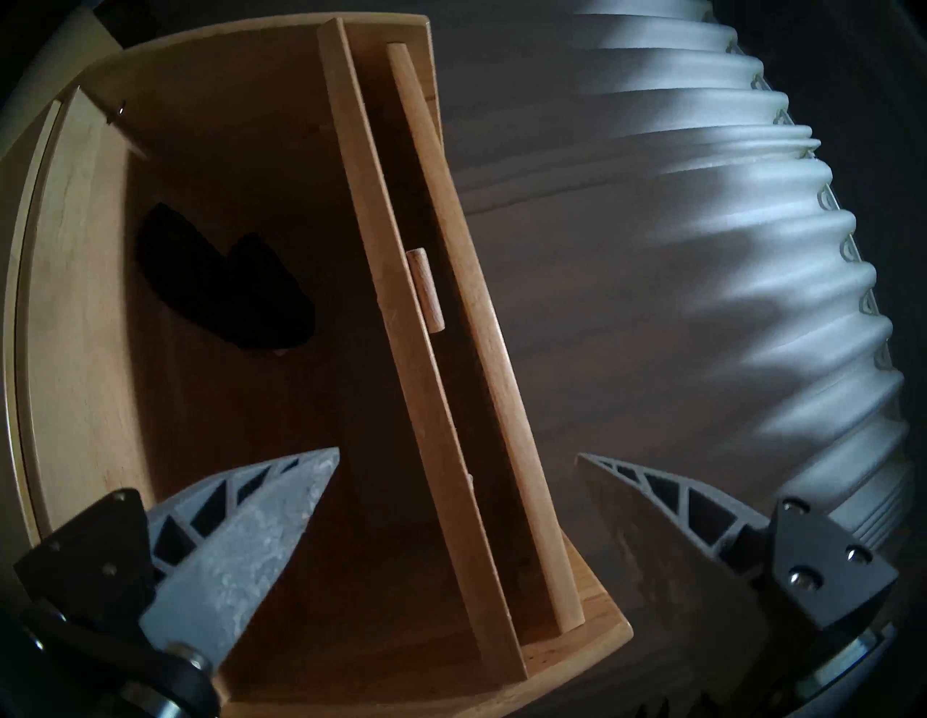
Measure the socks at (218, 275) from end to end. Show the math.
Actual span ≈ 15.1 cm
Endpoints: (136, 230), (315, 328)
Apparent span = √((315 − 136)² + (328 − 230)²) = 204 px
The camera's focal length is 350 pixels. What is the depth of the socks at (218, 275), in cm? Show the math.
Depth = focal length × actual span / apparent span = 350 × 15.1 / 204 = 25.9 cm
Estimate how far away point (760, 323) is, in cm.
107.3
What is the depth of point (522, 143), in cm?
110.1
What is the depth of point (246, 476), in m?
0.079
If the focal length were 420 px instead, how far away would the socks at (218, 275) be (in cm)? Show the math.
Depth = focal length × actual span / apparent span = 420 × 15.1 / 204 = 31.1 cm
